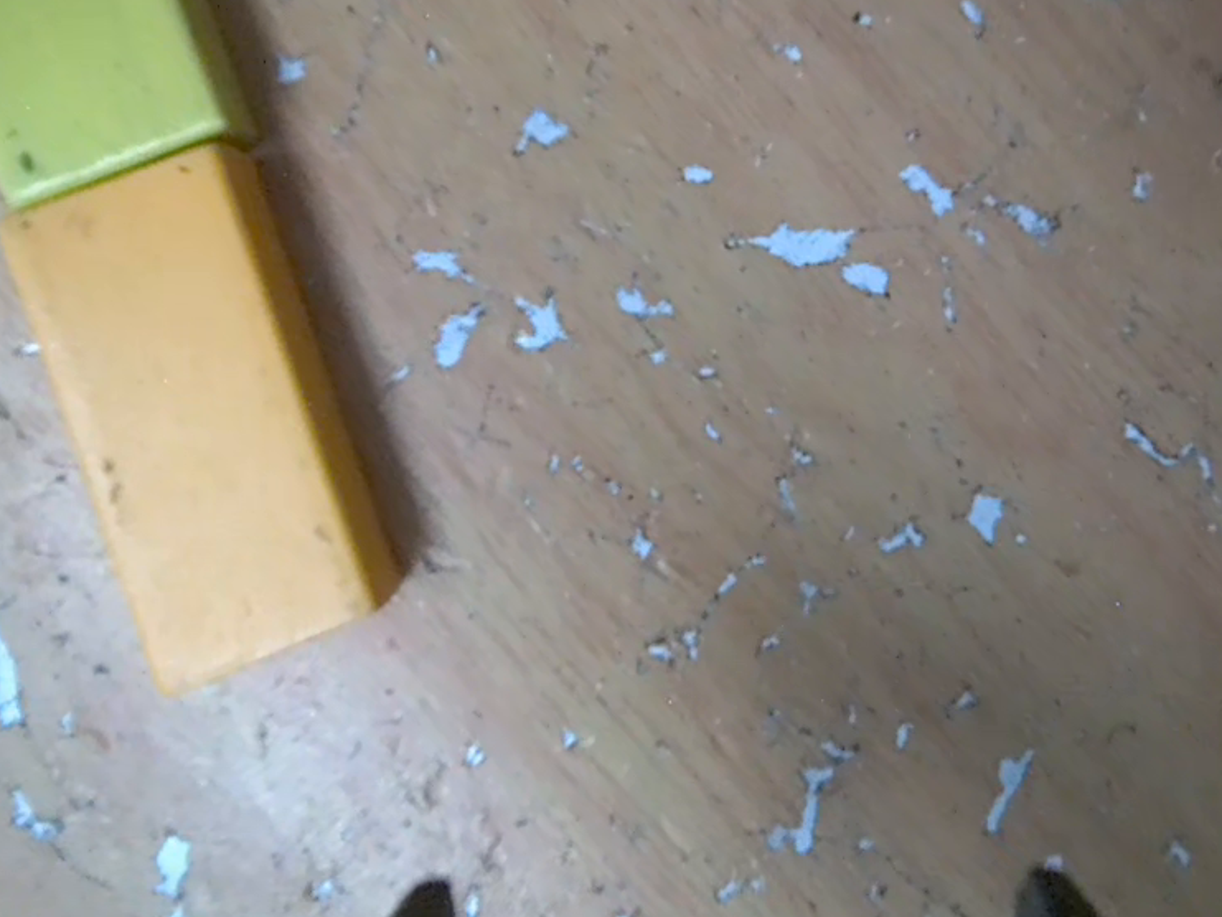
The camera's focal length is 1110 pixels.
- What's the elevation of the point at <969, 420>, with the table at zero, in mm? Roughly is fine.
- Its height is 0 millimeters.
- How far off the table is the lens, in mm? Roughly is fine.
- It's 159 millimeters up.
